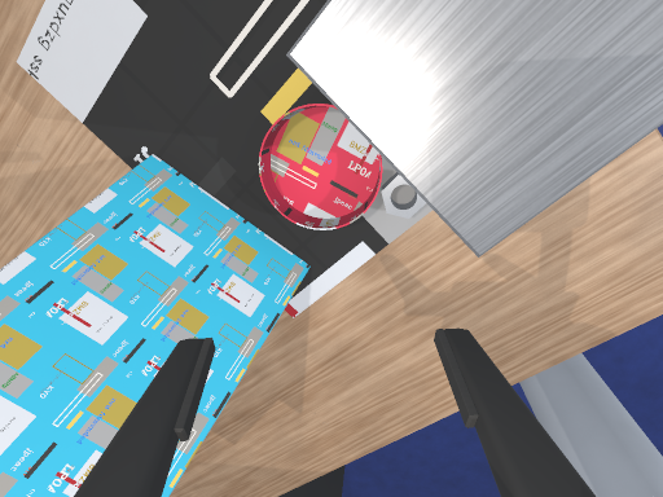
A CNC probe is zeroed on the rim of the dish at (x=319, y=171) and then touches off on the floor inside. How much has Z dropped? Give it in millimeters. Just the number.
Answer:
18
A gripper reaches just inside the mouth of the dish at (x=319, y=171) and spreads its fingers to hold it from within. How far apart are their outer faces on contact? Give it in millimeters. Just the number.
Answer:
74
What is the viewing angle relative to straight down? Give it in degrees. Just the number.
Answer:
25
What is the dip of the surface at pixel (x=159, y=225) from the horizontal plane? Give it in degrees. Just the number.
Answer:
59
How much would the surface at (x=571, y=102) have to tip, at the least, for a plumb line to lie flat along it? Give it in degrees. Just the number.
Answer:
90
